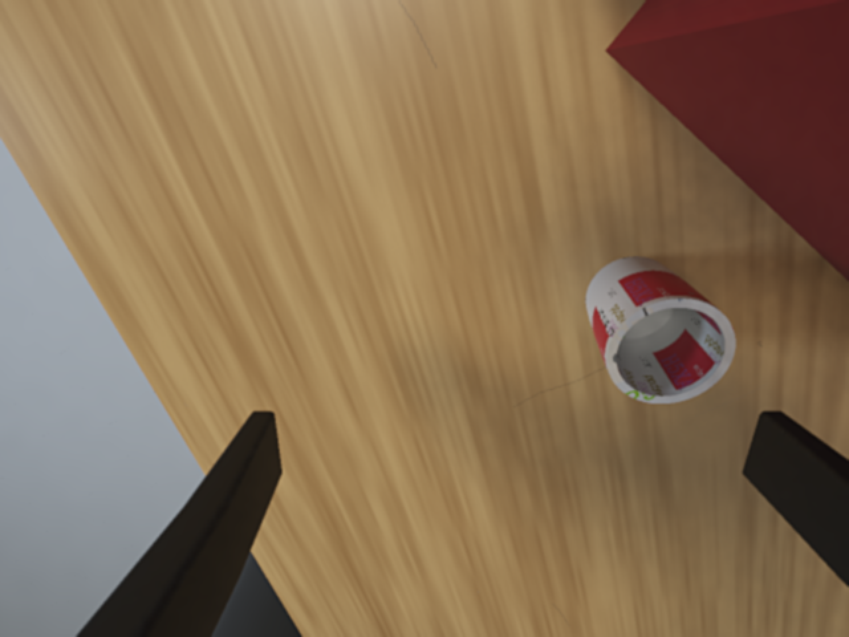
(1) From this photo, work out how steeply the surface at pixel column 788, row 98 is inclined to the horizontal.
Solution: 90 deg
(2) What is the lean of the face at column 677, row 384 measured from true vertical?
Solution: 1 deg
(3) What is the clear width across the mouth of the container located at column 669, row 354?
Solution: 26 mm
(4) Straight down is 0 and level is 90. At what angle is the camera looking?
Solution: 27 deg
